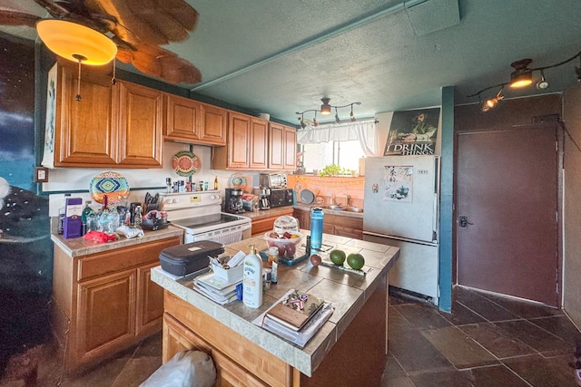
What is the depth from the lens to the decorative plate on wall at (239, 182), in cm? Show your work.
Edges: (229, 181), (247, 181)
True size across the view ≈ 27.9 cm
Apparent size = 247 - 229 = 18 px
Focal length ≈ 240 px
Distance = focal length * true size / apparent size = 240 * 27.9 / 18 = 372.0 cm
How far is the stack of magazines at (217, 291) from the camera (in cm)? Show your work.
Edges: (193, 282), (237, 293)
True size across the view ≈ 19.9 cm
Apparent size = sqrt((237 - 193)^2 + (293 - 282)^2) = 45 px
Distance = focal length * true size / apparent size = 240 * 19.9 / 45 = 106.1 cm
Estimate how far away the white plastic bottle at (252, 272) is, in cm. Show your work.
Edges: (254, 245), (252, 308)
True size across the view ≈ 25.7 cm
Apparent size = sqrt((254 - 252)^2 + (308 - 245)^2) = 63 px
Distance = focal length * true size / apparent size = 240 * 25.7 / 63 = 97.9 cm
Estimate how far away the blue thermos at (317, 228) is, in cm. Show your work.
Edges: (317, 207), (316, 249)
True size across the view ≈ 30.1 cm
Apparent size = sqrt((317 - 316)^2 + (249 - 207)^2) = 42 px
Distance = focal length * true size / apparent size = 240 * 30.1 / 42 = 172.0 cm
